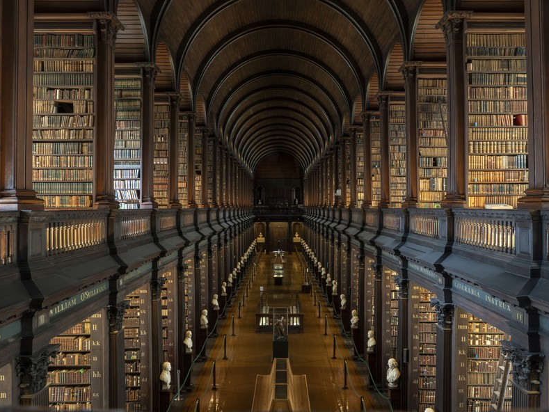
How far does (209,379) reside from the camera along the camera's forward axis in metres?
11.8

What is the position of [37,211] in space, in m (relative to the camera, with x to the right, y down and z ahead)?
(-2.37, 0.06, 4.79)

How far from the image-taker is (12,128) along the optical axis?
16.3 ft

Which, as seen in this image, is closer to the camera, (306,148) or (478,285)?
(478,285)

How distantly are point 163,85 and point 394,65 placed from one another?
6211 millimetres

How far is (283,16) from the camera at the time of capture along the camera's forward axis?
17.4 m

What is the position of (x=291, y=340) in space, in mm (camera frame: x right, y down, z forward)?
(583, 4503, 15924)

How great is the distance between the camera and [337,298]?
1997 centimetres

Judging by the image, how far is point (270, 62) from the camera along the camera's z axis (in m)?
22.8

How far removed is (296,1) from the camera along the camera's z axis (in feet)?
52.3

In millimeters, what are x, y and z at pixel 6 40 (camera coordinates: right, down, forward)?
(-2766, -1707, 4949)

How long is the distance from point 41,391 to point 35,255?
1354mm

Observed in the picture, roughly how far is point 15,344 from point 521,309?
494cm

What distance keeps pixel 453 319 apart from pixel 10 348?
581 cm

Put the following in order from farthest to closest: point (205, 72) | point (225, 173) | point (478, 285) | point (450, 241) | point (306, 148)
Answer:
point (306, 148) > point (225, 173) > point (205, 72) > point (450, 241) > point (478, 285)

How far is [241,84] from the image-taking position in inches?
925

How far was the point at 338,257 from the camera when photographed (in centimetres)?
1992

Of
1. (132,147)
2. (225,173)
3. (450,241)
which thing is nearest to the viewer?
(450,241)

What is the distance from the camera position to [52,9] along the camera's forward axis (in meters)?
7.95

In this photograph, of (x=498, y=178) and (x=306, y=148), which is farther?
(x=306, y=148)

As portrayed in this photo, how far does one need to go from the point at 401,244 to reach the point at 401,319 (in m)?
1.50

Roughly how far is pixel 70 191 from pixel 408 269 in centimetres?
652

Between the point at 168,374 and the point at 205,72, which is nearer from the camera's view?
the point at 168,374
